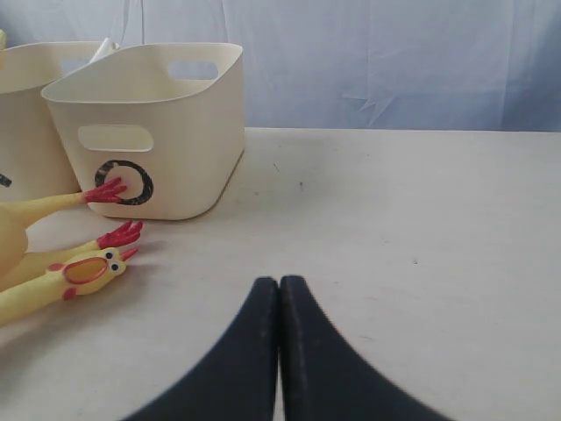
(1) How far from the camera would you say the point at (159, 64) is in centimeters? Use a full sentence.
Solution: The camera sees the point at (159, 64) at a depth of 62.8 centimeters.
(2) what is distance between the point at (47, 324) and the point at (453, 151)
(in centimeters) Use a full sentence.
Solution: Taking depth into account, the point at (47, 324) and the point at (453, 151) are 51.4 centimeters apart.
(3) Check which of the point at (327, 241) and the point at (453, 151) is farther from the camera. Use a full sentence.
Solution: In terms of distance to the camera, between the point at (327, 241) and the point at (453, 151) the larger belongs to the point at (453, 151).
(4) How far does the point at (47, 324) lie from the point of view of this shot in centimeters? Use a full sentence.
Solution: The image puts the point at (47, 324) at a depth of 36.2 centimeters.
(5) is the point at (381, 225) nearer to camera compared to the point at (24, 353)
Write 1 for yes and 0 for no.
Solution: 0
(6) Could you tell me how far apart the point at (159, 64) and the point at (24, 353) really are in centimeters? Use a full sentence.
Solution: The point at (159, 64) and the point at (24, 353) are 42.6 centimeters apart.
